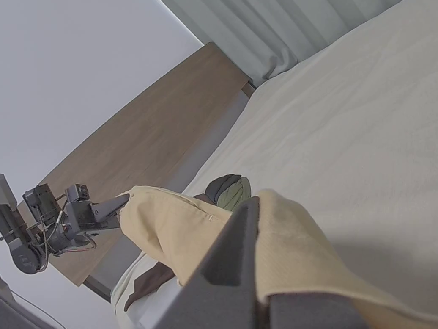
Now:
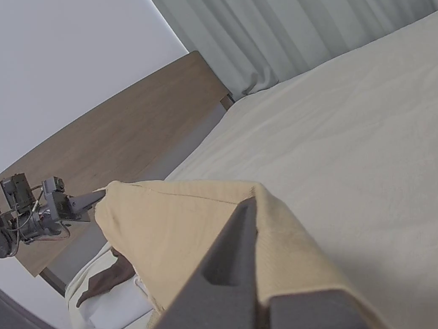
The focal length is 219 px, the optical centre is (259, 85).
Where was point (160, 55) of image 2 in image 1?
[176, 51]
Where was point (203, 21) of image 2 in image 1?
[215, 11]
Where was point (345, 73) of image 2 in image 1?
[366, 43]
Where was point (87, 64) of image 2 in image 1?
[105, 70]
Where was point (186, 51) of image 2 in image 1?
[201, 43]
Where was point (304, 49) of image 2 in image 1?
[320, 25]
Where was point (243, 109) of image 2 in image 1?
[266, 93]
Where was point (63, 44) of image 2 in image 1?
[79, 54]
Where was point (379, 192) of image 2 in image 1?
[425, 152]
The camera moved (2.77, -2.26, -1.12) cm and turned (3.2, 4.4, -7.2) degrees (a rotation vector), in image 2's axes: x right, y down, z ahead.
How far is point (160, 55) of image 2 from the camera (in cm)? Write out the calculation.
Same point in image 1: (176, 51)
Lens distortion: too large to triangulate
Estimated depth ~ 138.5 cm
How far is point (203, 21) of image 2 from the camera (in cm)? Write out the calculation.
Same point in image 1: (215, 11)
Lens distortion: small
Corrected for the turn = (215, 11) rotated by (-3.2, -4.4, 7.2) degrees = (207, 17)
Disparity in x = 207 - 203 = 4 px, too small to triangulate
Estimated depth ~ 136.6 cm
